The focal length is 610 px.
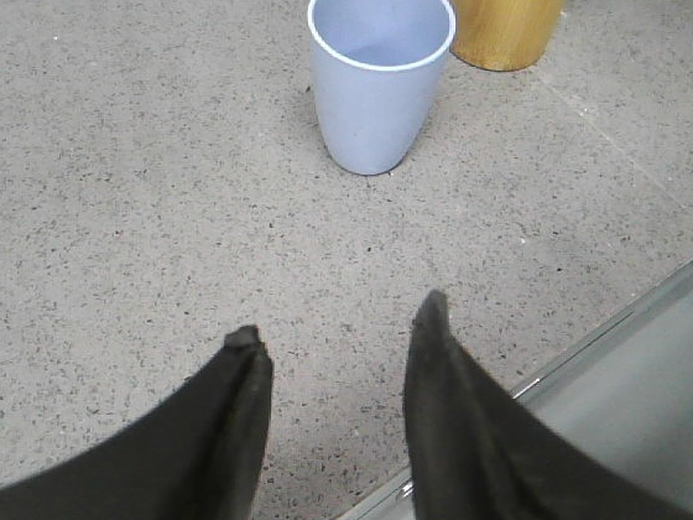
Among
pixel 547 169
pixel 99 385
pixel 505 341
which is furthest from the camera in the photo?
pixel 547 169

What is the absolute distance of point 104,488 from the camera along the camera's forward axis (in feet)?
0.22

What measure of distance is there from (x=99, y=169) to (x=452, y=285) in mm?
233

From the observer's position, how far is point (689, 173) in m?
0.41

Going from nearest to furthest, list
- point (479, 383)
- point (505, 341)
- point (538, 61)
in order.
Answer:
1. point (479, 383)
2. point (505, 341)
3. point (538, 61)

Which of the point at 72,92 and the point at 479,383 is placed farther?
the point at 72,92

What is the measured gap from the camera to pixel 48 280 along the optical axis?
0.35 metres

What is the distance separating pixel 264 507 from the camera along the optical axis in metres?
0.29

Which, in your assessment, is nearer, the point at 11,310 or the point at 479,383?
the point at 479,383

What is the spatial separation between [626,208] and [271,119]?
0.24 metres

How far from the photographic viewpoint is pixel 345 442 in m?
0.31

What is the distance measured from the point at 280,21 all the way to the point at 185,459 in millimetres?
443

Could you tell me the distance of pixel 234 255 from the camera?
0.36 meters

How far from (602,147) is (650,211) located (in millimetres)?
55

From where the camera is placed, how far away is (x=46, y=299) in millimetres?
342

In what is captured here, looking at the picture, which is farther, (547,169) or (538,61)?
(538,61)

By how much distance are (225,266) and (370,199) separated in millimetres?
100

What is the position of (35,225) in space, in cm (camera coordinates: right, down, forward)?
(-18.5, -2.0, 36.4)

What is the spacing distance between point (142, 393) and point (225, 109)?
199 mm

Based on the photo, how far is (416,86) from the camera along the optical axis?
0.32 meters

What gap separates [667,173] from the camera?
0.41 meters

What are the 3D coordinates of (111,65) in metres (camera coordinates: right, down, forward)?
(-0.168, -0.139, 0.432)

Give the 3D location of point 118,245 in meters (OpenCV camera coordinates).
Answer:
(-0.135, -0.009, 0.360)
